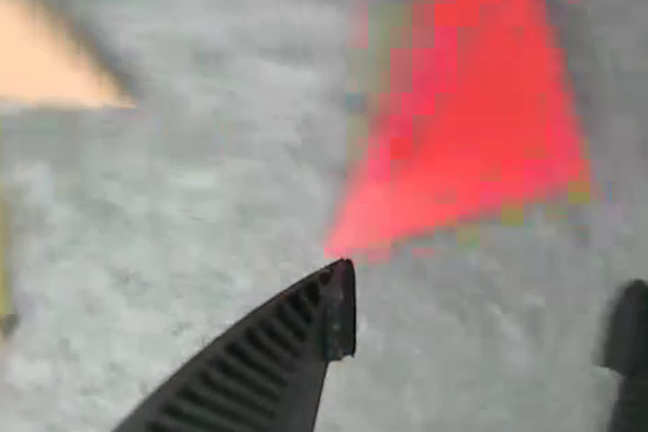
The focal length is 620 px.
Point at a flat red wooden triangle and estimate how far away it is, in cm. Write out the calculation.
Location: (481, 114)
Endpoints: (391, 62), (578, 124)
Span in pixels = sqrt((578 - 391)^2 + (124 - 62)^2) = 197 px
Actual span ≈ 4.8 cm
Distance = focal length * actual span / span in pixels = 620 * 4.8 / 197 = 15.1 cm
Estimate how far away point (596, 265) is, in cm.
16.3
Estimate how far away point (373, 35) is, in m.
0.149
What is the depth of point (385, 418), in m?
0.178
